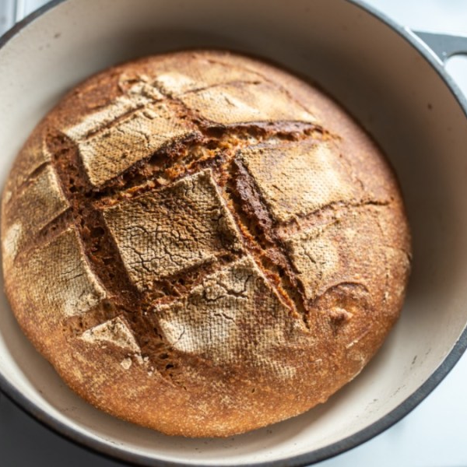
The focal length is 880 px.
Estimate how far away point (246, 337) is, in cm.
42.9
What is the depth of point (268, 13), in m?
0.512
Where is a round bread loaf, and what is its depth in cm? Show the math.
Location: (203, 244)
Edge pixels: (4, 197), (402, 290)
Size in the image = sqrt((402 - 4)**2 + (290 - 197)**2) = 409 px
True size ~ 20.5 cm
Depth = focal length * true size / size in the image = 880 * 20.5 / 409 = 44.1 cm
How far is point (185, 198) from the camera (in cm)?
43.3
